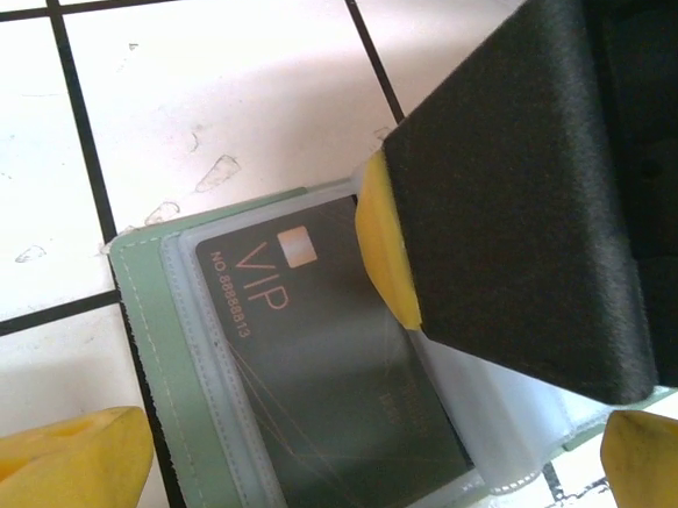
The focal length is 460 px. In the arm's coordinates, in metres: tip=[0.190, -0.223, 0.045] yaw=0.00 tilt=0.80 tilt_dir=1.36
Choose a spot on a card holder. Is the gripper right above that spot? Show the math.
Card holder: at (152, 355)
Where the gripper would land: (351, 427)
Offset right in the image ≈ -0.053 m
Offset up in the image ≈ 0.018 m
Image right, in the arm's axes = (cos(yaw), sin(yaw)) = (cos(0.00), sin(0.00)) = (1.000, 0.000)
Image up, in the arm's axes = (-sin(yaw), cos(yaw)) = (0.000, 1.000)
Move = offset right × image right + offset up × image up = -0.053 × (1.000, 0.000) + 0.018 × (0.000, 1.000) = (-0.053, 0.018) m
New position = tip + move = (0.190, -0.223) + (-0.053, 0.018) = (0.137, -0.205) m
Length of the move = √((-0.053)² + 0.018²) = 0.056 m
Lined up (within 0.02 m)? 0.056 ≥ 0.02, so no
